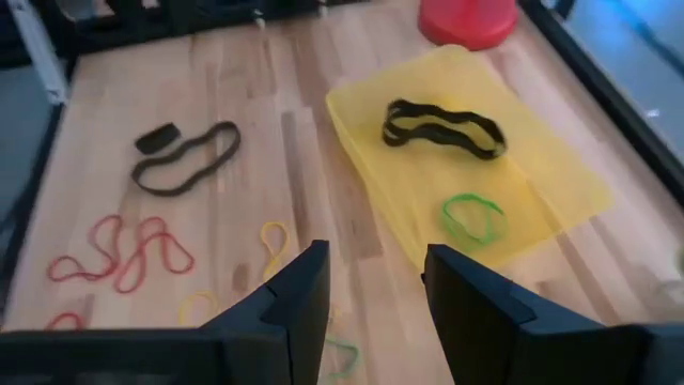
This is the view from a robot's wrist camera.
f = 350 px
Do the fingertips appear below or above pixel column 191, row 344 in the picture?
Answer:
above
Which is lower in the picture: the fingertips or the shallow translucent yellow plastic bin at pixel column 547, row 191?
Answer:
the fingertips
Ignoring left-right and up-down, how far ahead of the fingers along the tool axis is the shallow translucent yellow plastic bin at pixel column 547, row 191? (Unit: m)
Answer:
0.259 metres
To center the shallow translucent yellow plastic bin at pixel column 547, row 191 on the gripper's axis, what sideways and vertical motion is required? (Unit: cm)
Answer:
20.6 centimetres to the right, 7.6 centimetres down
